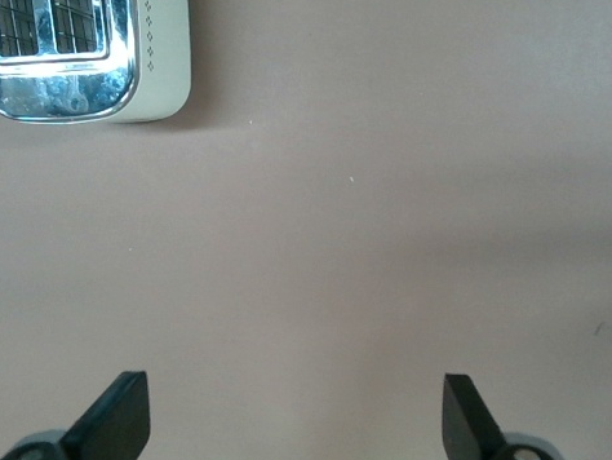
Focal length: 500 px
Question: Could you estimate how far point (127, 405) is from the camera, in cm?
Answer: approximately 14.1cm

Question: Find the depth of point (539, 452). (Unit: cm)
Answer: approximately 10.8cm

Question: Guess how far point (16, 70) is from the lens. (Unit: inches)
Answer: approximately 17.3in

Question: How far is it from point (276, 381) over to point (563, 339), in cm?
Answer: approximately 37.6cm

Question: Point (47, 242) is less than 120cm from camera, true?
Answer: yes

